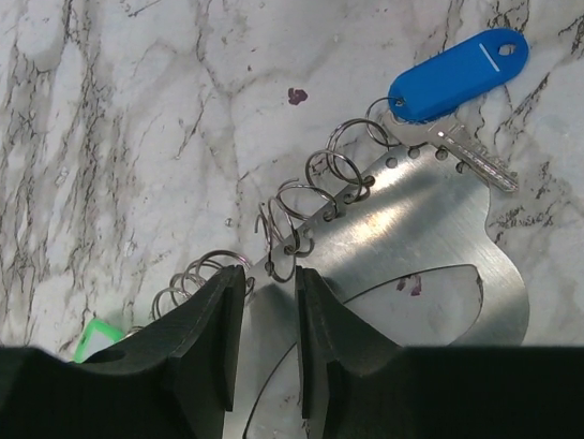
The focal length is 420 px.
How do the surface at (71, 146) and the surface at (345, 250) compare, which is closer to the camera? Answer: the surface at (345, 250)
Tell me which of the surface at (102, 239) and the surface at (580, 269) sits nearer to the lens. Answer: the surface at (580, 269)
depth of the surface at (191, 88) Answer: about 20.4 centimetres
